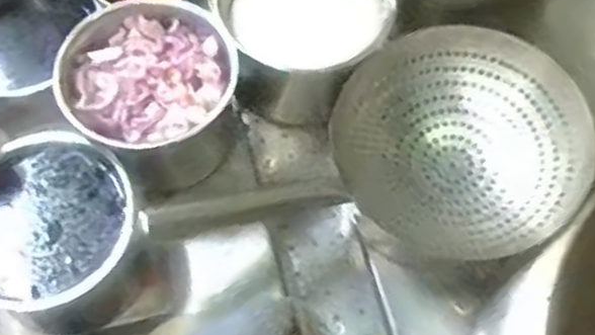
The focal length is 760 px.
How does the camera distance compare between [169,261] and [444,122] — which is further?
[444,122]

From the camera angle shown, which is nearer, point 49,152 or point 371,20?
point 49,152

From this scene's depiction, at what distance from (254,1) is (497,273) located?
367 mm

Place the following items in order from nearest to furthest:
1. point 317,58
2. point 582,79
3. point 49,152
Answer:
point 49,152 → point 317,58 → point 582,79

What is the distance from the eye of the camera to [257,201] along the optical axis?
2.139ft

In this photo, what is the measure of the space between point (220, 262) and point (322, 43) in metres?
0.240

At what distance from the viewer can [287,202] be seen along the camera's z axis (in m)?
0.654

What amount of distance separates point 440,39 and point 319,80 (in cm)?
13.3

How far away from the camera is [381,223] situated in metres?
0.762

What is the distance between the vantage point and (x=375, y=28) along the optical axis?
750mm

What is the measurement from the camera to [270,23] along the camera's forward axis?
0.765 metres

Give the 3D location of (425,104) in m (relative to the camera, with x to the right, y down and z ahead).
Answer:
(0.134, -0.066, 0.796)

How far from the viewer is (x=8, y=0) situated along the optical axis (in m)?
0.806

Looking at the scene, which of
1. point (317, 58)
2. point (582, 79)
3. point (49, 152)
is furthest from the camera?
point (582, 79)

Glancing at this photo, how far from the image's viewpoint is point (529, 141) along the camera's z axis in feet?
2.495

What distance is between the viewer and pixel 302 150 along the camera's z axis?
82.6 centimetres

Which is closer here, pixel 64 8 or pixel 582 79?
pixel 64 8

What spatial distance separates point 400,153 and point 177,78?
9.40 inches

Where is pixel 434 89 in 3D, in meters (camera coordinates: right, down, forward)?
(0.144, -0.082, 0.795)

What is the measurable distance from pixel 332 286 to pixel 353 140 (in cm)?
15.2

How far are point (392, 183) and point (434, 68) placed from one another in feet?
0.428

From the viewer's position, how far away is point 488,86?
2.571 ft

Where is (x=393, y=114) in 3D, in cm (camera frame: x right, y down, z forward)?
(9.9, -5.5, 78.8)
